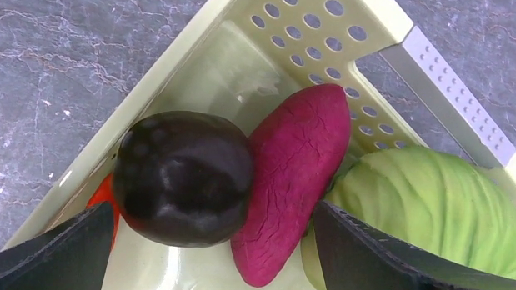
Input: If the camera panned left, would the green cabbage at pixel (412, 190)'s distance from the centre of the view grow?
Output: yes
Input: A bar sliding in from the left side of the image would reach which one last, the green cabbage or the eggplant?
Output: the green cabbage
